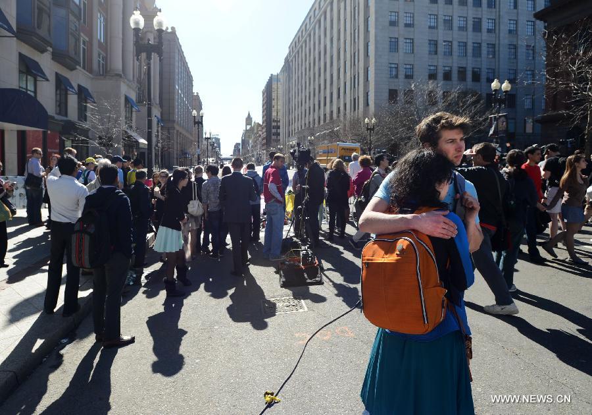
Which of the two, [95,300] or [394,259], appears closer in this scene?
[394,259]

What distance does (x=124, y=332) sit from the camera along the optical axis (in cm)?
506

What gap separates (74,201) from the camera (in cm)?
526

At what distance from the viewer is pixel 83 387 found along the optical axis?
372cm

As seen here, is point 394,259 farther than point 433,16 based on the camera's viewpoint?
No

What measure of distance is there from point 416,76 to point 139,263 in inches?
2276

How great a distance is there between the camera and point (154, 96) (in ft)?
210

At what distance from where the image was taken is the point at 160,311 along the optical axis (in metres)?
5.77

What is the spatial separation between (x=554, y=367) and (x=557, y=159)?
7.36m

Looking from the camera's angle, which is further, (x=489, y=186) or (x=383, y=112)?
(x=383, y=112)

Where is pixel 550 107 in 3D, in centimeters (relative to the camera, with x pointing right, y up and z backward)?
(2332, 912, -3788)

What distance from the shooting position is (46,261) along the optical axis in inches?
320

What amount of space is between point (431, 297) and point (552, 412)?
7.34ft

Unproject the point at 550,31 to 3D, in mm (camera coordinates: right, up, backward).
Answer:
(20257, 13984, -32906)

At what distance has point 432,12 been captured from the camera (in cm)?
5906

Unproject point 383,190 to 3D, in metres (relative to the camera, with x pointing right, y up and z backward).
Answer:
(0.50, 0.10, -2.36)

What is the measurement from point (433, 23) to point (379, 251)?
66.0m

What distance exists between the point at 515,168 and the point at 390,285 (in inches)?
234

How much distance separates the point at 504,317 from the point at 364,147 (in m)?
46.2

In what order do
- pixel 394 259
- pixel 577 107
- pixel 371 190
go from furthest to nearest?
pixel 577 107 > pixel 371 190 > pixel 394 259

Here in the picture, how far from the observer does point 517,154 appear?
6539 millimetres

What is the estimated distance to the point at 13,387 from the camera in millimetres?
3730

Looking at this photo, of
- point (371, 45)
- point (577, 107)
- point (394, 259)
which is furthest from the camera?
point (371, 45)
